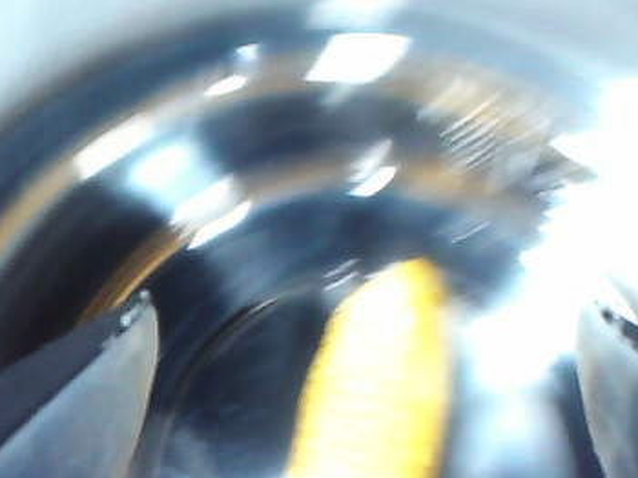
Is the corn at [374, 424] out past 18 centimetres from the camera?
yep
What is the distance between the camera and point [64, 358]?
10.4 centimetres
How far is point [256, 247] from where the picture was taken?
27.6 centimetres
Is it point [509, 281] or point [602, 343] that's closer to the camera?
point [602, 343]
How far does point [305, 256] lie from the point of view of this shot?
27.7 centimetres
From where this photo was taken, how far away is point [494, 332]?
26.7 centimetres
Roughly how far is point [288, 272] from the corn at [374, 424] in the actual scene?
5.6 centimetres
